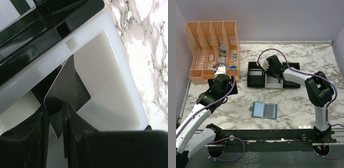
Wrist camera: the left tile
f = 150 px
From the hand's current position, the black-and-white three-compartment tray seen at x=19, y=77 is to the left.
